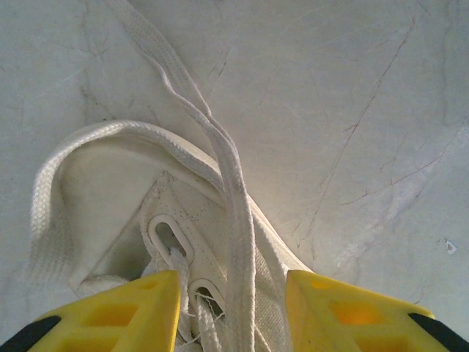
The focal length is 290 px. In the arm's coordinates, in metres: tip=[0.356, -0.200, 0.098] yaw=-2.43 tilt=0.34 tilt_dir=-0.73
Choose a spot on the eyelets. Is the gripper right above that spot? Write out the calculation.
Eyelets: at (167, 236)
Where the gripper would land: (234, 266)
Error right in the picture ≈ -0.028 m
Error up in the picture ≈ 0.008 m
Picture right, in the arm's axes = (cos(yaw), sin(yaw)) = (cos(-2.43), sin(-2.43)) = (-0.757, -0.653)
Picture up, in the arm's axes = (-sin(yaw), cos(yaw)) = (0.653, -0.757)
Move = error right × picture right + error up × picture up = -0.028 × (-0.757, -0.653) + 0.008 × (0.653, -0.757) = (0.026, 0.012) m
Goal = tip + move = (0.356, -0.200) + (0.026, 0.012) = (0.382, -0.188) m
Length of the move = √(0.026² + 0.012²) = 0.029 m
Lined up (within 0.02 m)? 0.029 ≥ 0.02, so no
